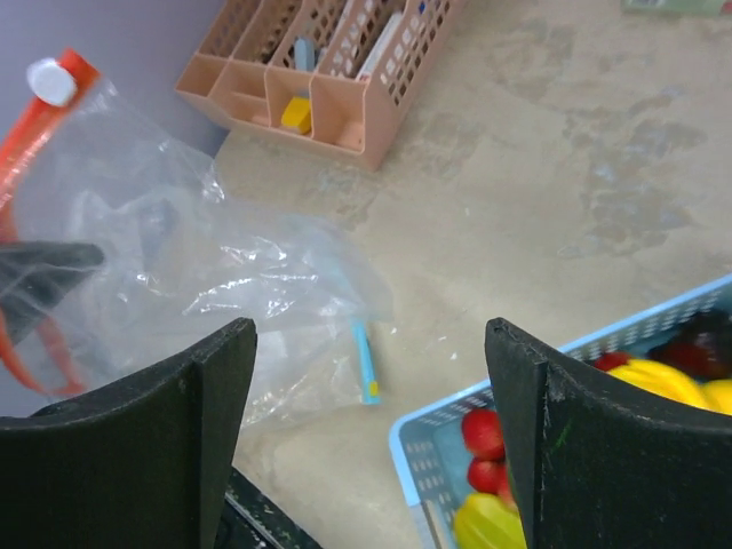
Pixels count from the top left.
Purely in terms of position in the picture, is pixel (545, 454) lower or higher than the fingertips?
Lower
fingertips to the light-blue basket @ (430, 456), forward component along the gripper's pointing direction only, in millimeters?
46 millimeters
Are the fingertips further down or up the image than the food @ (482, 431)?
Up
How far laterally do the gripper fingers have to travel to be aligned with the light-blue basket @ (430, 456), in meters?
Right by 0.052 meters
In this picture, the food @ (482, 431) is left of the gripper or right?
Right
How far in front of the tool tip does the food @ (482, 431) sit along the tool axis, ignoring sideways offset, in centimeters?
4.5 centimeters
